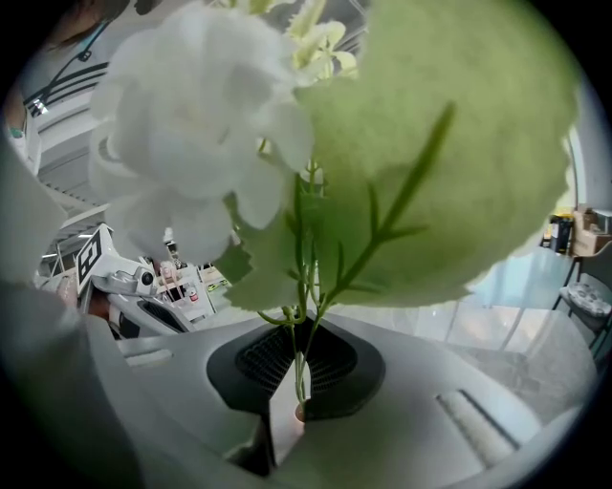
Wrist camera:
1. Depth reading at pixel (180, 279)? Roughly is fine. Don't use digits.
forty-two inches
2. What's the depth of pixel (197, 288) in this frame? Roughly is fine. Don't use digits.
forty-six inches
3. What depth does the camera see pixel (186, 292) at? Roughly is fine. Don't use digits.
forty-nine inches
